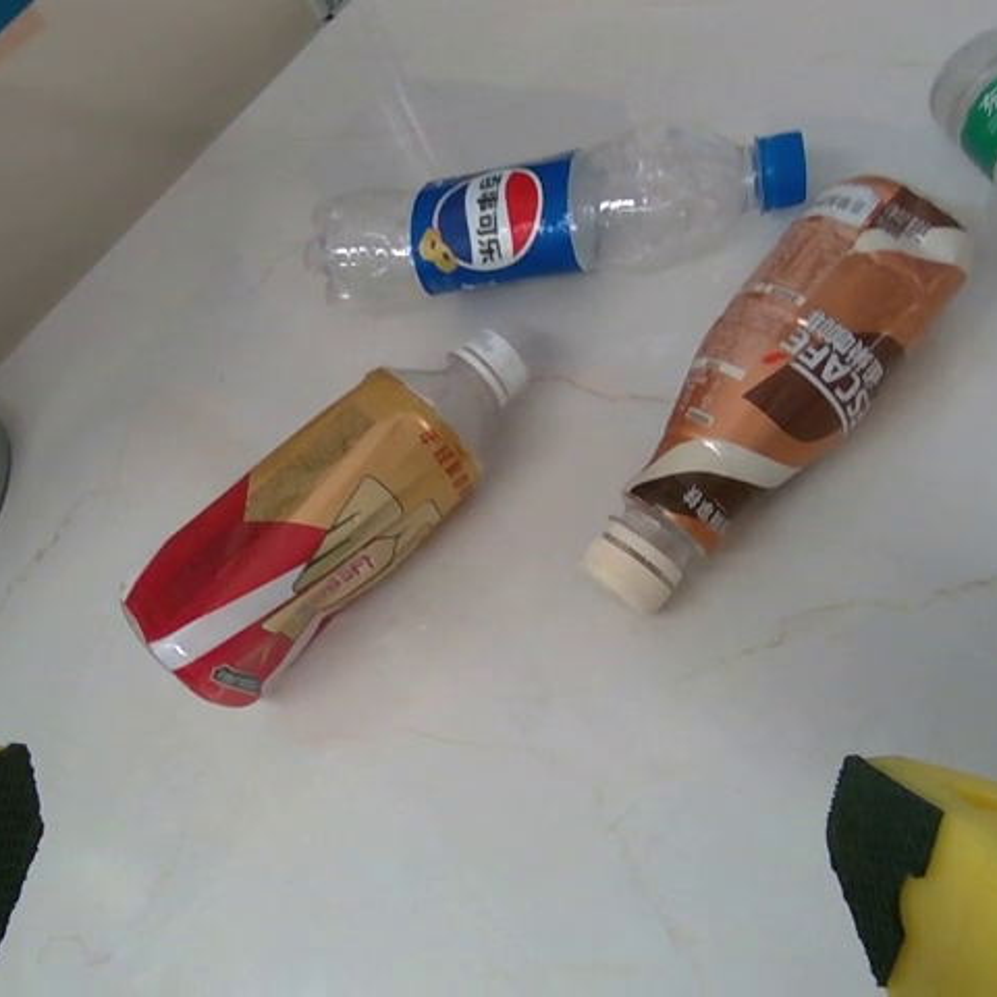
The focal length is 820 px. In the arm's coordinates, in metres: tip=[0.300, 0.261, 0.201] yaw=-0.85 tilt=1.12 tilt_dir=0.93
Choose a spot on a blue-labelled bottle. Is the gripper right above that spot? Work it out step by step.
Blue-labelled bottle: pixel (644, 198)
Going straight down, the gripper lands at: (680, 955)
Error right in the image ≈ 0.040 m, after correcting for the viewing angle (in raw pixels, the point is left of the landing spot)
Error up in the image ≈ 0.280 m
Image right, in the arm's axes = (cos(yaw), sin(yaw)) = (cos(-0.85), sin(-0.85)) = (0.660, -0.751)
Image up, in the arm's axes = (-sin(yaw), cos(yaw)) = (0.751, 0.660)
Move = error right · image right + error up · image up = 0.040 · (0.660, -0.751) + 0.280 · (0.751, 0.660) = (0.237, 0.155) m
New position = tip + move = (0.300, 0.261) + (0.237, 0.155) = (0.537, 0.416) m
Length of the move = √(0.237² + 0.155²) = 0.283 m
Lined up (within 0.02 m)? 0.283 ≥ 0.02, so no
